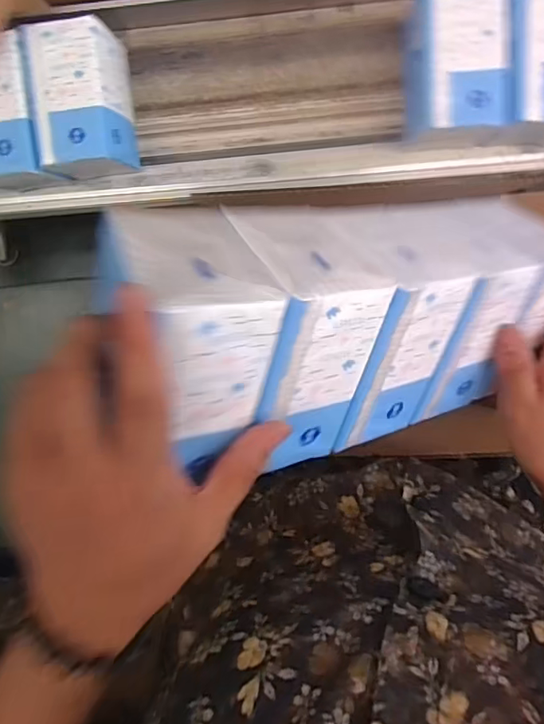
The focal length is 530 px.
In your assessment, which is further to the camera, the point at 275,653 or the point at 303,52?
the point at 303,52

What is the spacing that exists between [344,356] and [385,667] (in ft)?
0.45

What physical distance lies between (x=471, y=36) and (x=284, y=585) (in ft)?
1.34

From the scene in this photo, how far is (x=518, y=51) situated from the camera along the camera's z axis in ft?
1.27

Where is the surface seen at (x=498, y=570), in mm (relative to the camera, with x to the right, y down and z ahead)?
(123, 110, 313)

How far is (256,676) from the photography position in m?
0.26

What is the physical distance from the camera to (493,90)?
1.297 ft

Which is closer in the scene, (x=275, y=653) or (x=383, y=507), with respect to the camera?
(x=275, y=653)

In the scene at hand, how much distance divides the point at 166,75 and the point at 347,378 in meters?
0.38

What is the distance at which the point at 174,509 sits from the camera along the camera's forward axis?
0.788ft

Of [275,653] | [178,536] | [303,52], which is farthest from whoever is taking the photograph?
[303,52]

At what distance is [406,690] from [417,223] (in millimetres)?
246

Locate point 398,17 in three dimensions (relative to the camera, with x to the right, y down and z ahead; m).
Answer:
(0.119, -0.325, 0.457)

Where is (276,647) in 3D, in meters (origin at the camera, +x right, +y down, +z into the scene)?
(0.001, 0.131, 0.270)

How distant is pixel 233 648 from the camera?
275 mm

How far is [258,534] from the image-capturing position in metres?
0.39

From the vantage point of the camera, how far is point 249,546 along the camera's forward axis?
0.39m

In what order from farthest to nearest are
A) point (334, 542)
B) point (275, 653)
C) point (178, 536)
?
point (334, 542), point (275, 653), point (178, 536)

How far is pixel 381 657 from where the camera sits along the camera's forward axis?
0.26m

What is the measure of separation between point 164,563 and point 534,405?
261mm

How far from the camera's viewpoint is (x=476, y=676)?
25.4 centimetres

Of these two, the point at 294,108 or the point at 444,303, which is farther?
the point at 294,108

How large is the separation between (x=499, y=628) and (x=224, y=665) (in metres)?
0.13
